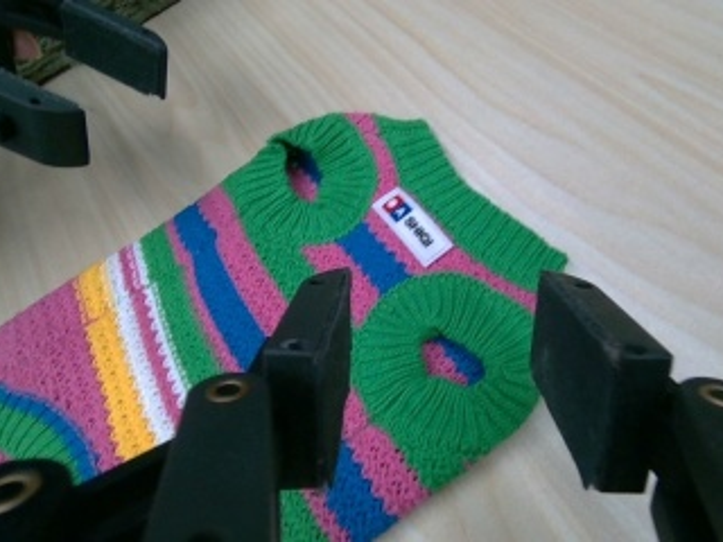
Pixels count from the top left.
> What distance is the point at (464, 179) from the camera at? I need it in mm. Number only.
208
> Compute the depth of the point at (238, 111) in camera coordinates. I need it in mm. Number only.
262
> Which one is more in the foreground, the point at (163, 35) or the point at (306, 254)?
point at (306, 254)
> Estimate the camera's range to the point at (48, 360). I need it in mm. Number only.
209
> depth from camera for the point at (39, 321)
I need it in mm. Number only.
220
